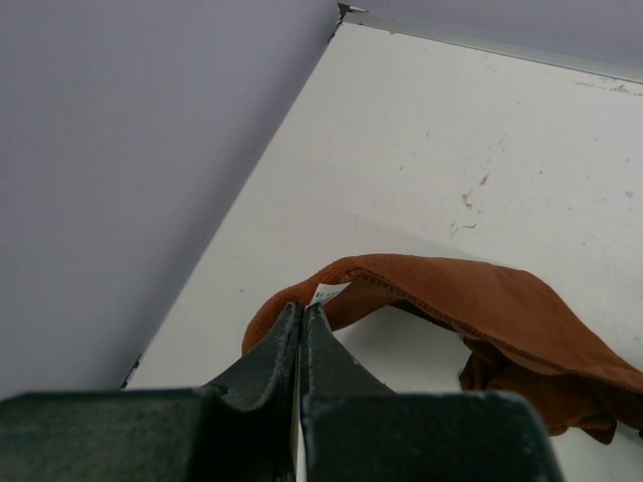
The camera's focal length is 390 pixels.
Of the spot at (59, 185) and the spot at (607, 215), the shallower in depth is the spot at (59, 185).
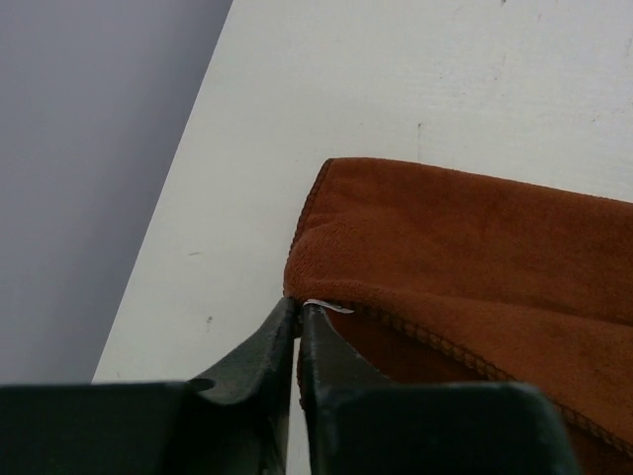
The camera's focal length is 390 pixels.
Of the spot at (508, 127) and the spot at (185, 222), the shallower in depth is the spot at (508, 127).
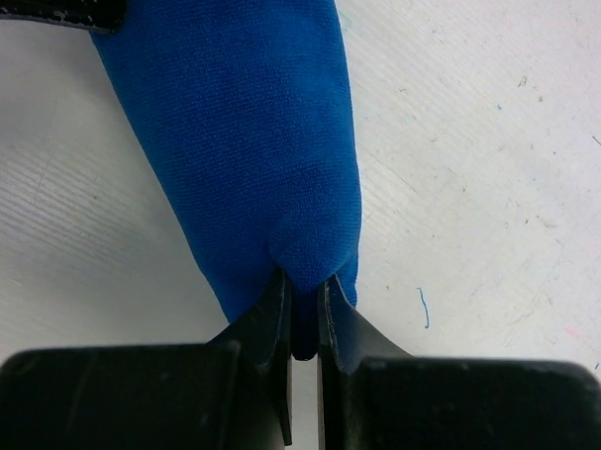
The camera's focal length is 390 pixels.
Of the spot at (587, 25) and the spot at (91, 212), the shallower in depth is the spot at (91, 212).
